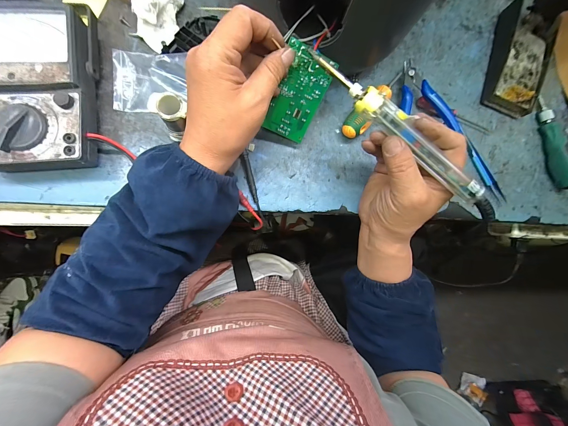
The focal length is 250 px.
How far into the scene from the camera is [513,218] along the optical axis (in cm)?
36.3

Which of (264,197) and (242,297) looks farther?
(242,297)

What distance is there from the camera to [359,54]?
0.31m

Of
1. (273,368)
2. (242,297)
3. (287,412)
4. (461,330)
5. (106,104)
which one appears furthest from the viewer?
(461,330)

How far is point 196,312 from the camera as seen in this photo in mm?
362

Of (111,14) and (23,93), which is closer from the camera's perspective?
(23,93)

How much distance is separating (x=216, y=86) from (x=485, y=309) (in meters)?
1.52

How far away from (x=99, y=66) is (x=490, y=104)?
1.750 ft

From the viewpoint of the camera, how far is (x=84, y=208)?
0.31 metres

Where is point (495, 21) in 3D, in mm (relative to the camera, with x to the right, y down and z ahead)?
(331, -300, 387)

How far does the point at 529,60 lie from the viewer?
38.2 centimetres

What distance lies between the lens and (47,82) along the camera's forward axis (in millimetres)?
253

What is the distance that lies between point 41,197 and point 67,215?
0.03 m

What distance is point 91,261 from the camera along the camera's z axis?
0.782ft

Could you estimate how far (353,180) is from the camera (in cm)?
33.6

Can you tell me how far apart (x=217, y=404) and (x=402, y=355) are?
0.791 ft

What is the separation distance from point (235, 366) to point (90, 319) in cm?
15.2

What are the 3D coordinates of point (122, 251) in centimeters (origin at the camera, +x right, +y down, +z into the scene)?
(-15.4, 3.7, 23.6)

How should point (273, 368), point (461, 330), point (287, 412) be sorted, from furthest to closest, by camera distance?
1. point (461, 330)
2. point (273, 368)
3. point (287, 412)

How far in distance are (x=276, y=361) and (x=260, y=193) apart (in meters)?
0.19

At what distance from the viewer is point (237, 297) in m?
0.38

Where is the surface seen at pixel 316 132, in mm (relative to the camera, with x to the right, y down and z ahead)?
(44, -109, 336)

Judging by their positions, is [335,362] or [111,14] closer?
[335,362]
